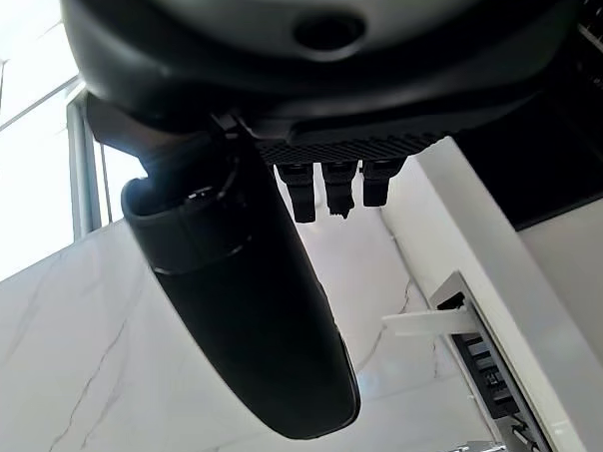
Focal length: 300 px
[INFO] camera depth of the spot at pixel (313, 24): 46 millimetres.
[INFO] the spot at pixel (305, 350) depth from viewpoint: 75 millimetres.
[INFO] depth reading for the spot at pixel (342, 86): 52 millimetres.
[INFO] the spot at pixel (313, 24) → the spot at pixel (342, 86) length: 10 millimetres.
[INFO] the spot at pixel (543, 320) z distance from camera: 237 millimetres.
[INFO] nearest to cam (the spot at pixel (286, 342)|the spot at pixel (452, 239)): The spot at pixel (286, 342).
